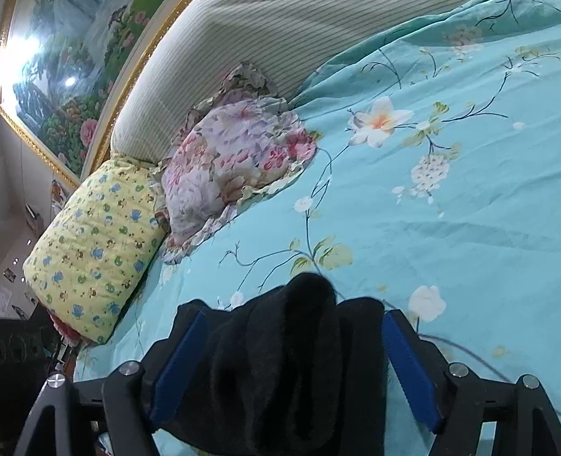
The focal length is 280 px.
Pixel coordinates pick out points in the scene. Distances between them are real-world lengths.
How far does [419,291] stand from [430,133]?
19.1 centimetres

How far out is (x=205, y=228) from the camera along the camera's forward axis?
1.879 feet

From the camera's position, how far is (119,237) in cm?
66.5

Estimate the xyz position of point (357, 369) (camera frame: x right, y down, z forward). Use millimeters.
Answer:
(47, 87, 152)

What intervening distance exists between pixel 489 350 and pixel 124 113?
0.931m

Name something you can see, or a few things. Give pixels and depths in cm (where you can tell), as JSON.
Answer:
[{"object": "pink floral pillow", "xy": [232, 158], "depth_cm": 52.6}, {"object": "framed painting", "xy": [84, 58]}, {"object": "yellow patterned pillow", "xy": [98, 239], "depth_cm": 64.5}, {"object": "pants", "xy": [292, 374], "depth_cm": 13.6}, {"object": "striped headboard", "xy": [296, 17], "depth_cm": 41.3}]

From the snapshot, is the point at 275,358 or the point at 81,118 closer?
the point at 275,358

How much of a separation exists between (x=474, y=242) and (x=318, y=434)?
0.164m

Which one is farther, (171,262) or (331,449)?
(171,262)

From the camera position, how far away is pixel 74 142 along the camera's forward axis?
1089 millimetres

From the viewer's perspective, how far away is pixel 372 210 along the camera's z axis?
0.932 ft

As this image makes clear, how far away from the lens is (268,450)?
11.9cm

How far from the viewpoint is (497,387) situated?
0.190 feet

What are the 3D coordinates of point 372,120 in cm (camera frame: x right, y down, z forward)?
(13.9, -16.5, 38.7)

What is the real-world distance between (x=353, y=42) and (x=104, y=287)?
2.584ft

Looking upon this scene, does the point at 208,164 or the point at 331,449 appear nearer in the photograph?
the point at 331,449

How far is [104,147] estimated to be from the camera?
1063 millimetres

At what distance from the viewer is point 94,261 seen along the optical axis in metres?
0.621
